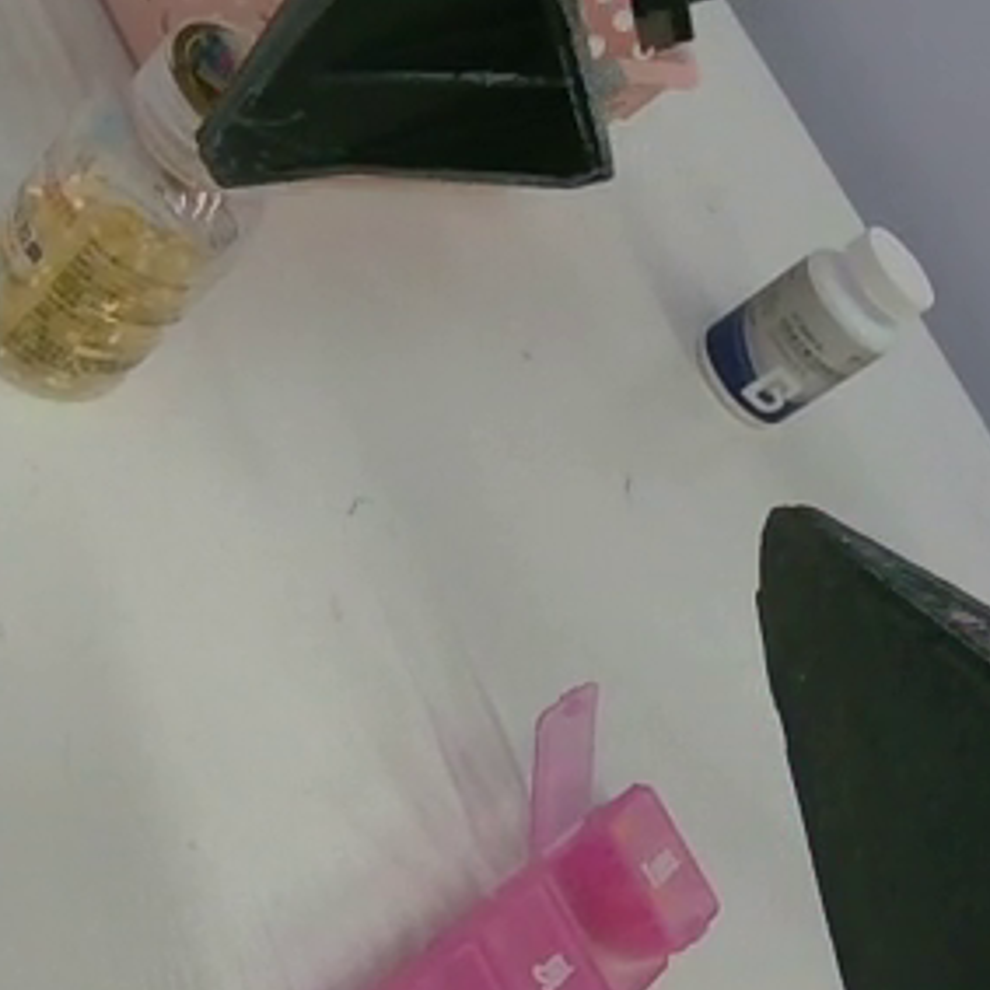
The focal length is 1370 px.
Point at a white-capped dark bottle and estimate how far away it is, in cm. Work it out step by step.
Location: (809, 327)
Opposite edges: (715, 393), (915, 259)
Apparent size = sqrt((915 - 715)^2 + (393 - 259)^2) = 241 px
Physical size ≈ 9.5 cm
Depth = focal length * physical size / apparent size = 1370 * 9.5 / 241 = 54.0 cm
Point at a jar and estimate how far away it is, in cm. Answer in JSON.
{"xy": [96, 267], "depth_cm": 31.1}
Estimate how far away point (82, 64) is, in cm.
42.2
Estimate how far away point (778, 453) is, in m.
0.578
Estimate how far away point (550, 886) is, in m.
0.329
